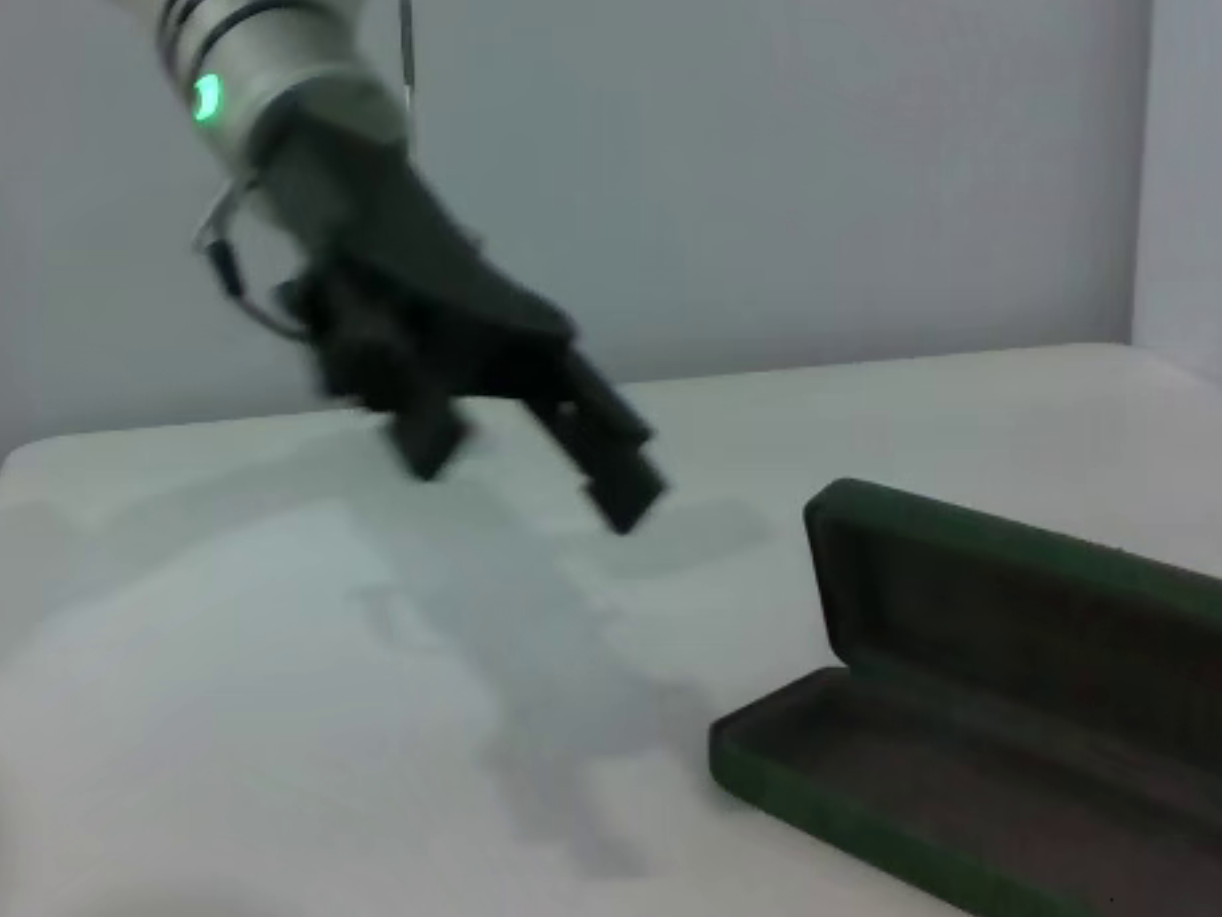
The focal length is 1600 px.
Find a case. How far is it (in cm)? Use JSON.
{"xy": [968, 750], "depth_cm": 46.6}
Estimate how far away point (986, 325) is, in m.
0.900
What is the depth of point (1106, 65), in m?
0.853
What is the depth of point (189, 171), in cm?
78.6
